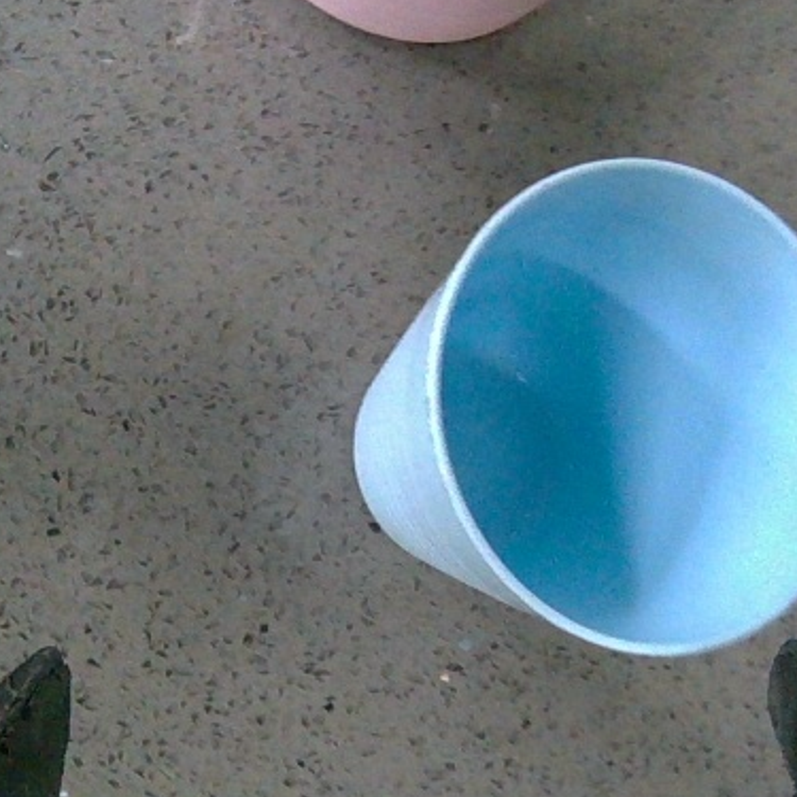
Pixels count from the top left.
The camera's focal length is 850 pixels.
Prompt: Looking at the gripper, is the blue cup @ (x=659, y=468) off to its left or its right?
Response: The blue cup @ (x=659, y=468)? right.

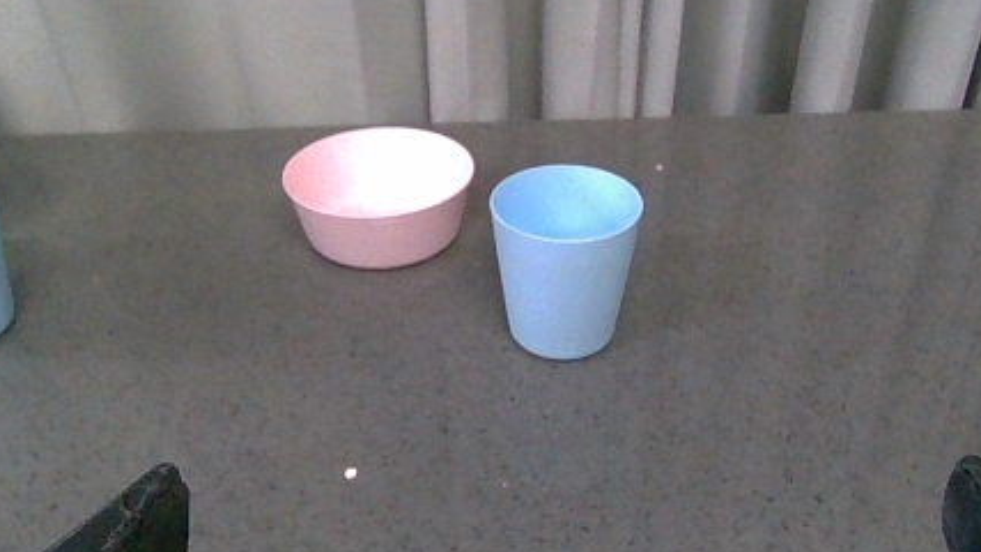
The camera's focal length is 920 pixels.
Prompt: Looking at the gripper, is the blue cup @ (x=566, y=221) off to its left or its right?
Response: The blue cup @ (x=566, y=221)? right.

